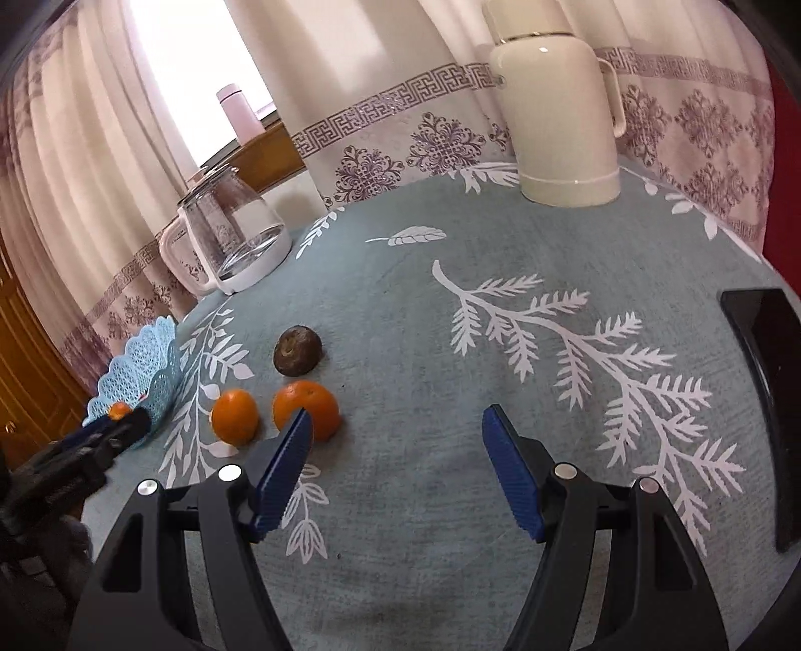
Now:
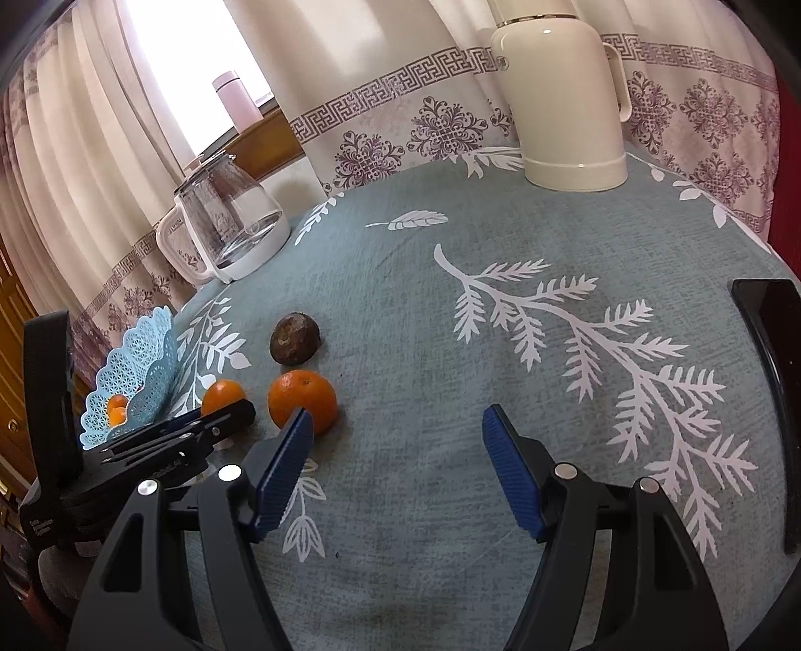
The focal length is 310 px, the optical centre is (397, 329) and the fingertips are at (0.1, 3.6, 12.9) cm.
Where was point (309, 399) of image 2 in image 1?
[312, 409]
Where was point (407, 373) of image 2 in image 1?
[406, 384]
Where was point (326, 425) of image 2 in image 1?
[329, 433]
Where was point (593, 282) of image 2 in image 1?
[585, 296]
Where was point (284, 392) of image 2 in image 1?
[289, 401]
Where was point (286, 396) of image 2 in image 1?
[290, 406]
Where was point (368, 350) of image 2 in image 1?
[369, 362]
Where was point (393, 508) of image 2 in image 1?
[393, 511]
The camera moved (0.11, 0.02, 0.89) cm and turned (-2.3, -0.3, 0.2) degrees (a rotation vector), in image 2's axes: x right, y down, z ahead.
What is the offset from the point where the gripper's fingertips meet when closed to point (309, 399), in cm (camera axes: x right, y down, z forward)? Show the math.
In image 1: (312, 409)
Lens distortion: small
Without the rotation = (312, 409) rotated by (2.3, 0.3, -0.2) degrees = (315, 396)
Disparity in x = 315 - 309 = 6 px, too small to triangulate
Estimated depth ≈ 15.8 cm
Right of the camera ≈ -4.7 cm
Down from the camera ≈ 3.7 cm
Offset = (right, down, depth) - fingertips = (-4.7, 3.7, 15.8) - (0.1, 3.6, 12.9) = (-4.8, 0.1, 2.9) cm
Would the fingertips close on that exact spot? no
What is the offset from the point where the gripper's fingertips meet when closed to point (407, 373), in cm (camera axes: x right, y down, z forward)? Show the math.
In image 1: (406, 384)
Lens distortion: small
Without the rotation = (406, 384) rotated by (2.3, 0.3, -0.2) degrees = (408, 371)
Disparity in y = 371 - 373 = -2 px, too small to triangulate
Estimated depth ≈ 17.4 cm
Right of the camera = (x - centre x) * depth / focal length = (407 - 397) * 17.4 / 310 = 0.6 cm
Down from the camera = (y - centre y) * depth / focal length = (373 - 329) * 17.4 / 310 = 2.5 cm
Offset = (right, down, depth) - fingertips = (0.6, 2.5, 17.4) - (0.1, 3.6, 12.9) = (0.5, -1.1, 4.5) cm
Would the fingertips close on that exact spot? no
